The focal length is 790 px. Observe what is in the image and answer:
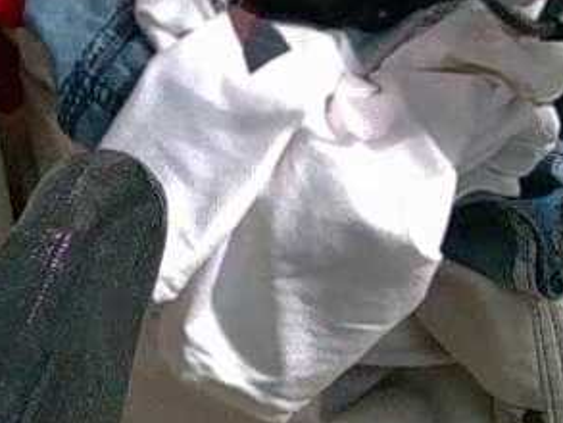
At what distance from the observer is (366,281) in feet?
0.903

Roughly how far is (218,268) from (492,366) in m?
0.129

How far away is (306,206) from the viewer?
0.271 m

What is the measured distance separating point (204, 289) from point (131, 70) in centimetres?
8.6

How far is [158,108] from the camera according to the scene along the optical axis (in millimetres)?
273

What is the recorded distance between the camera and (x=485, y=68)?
0.976 ft

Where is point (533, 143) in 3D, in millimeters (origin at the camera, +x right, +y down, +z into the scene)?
(98, -27, 302)

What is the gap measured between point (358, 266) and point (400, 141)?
0.046 m

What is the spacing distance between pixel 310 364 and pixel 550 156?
0.421 feet

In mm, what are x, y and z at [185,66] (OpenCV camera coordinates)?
(-34, -52, 279)

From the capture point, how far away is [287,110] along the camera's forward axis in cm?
27.5

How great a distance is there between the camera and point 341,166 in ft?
0.885

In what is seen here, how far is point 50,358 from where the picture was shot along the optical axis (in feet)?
0.212

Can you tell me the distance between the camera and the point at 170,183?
268mm

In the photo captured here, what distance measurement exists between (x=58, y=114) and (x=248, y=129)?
80 millimetres

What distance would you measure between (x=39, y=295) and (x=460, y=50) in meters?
0.255

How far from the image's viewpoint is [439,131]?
28.1 cm

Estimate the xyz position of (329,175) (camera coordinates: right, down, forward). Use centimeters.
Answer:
(1.7, -1.2, 27.0)
